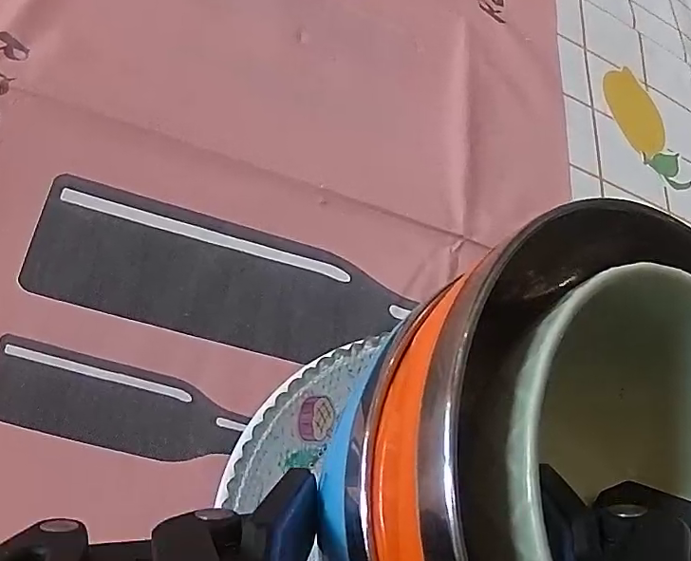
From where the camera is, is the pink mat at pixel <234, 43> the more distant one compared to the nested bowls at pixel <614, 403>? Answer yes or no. Yes
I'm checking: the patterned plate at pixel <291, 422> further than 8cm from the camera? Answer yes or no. Yes
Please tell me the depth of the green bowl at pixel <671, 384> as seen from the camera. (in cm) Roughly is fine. 15cm
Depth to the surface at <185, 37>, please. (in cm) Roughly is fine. 26cm
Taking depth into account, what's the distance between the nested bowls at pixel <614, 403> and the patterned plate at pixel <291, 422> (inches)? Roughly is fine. 3in
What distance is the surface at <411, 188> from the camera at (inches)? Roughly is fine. 11in
